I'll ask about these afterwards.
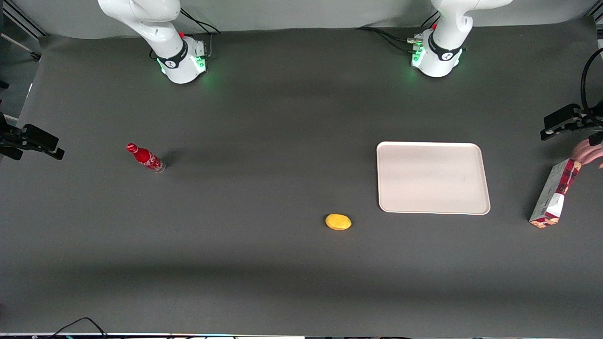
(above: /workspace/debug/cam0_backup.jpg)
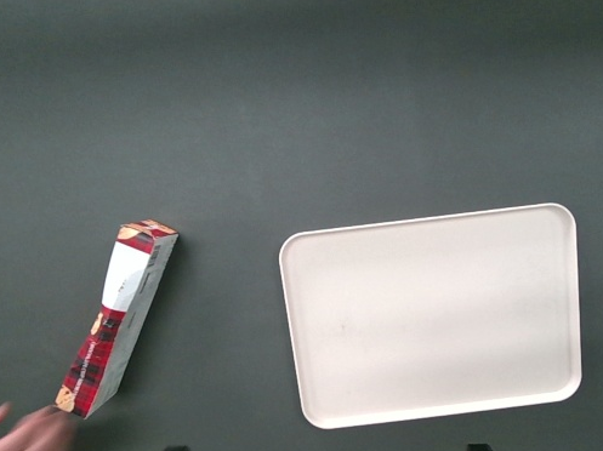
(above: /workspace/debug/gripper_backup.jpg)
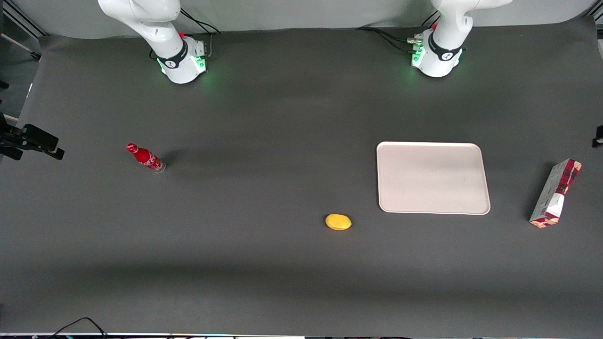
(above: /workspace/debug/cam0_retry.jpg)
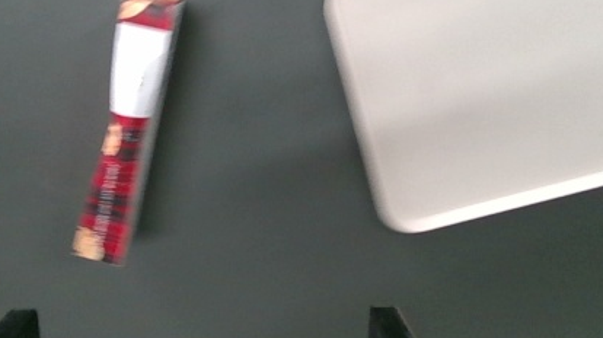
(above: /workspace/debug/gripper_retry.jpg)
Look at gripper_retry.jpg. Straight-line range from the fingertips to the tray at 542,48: 42.2 cm.
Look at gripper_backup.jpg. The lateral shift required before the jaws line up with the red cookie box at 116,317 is 23.2 cm left.
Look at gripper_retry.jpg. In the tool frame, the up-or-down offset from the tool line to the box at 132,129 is 0.8 cm up.
